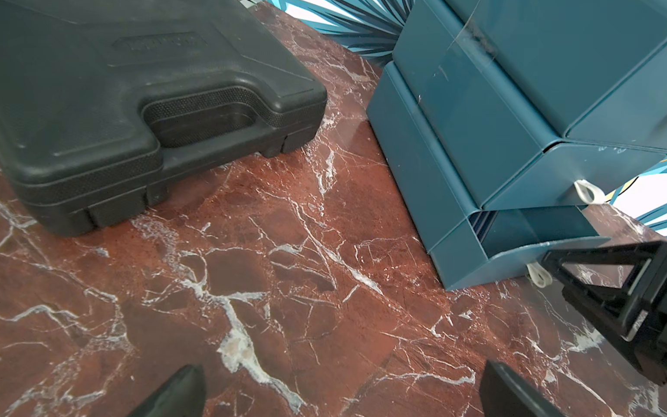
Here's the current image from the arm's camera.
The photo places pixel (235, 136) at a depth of 24.0 centimeters.
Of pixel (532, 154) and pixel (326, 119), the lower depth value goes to pixel (532, 154).
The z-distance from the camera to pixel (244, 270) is 22.7 centimeters.
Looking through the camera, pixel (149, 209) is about 22.9 centimeters away.
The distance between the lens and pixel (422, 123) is 29.0 centimeters.
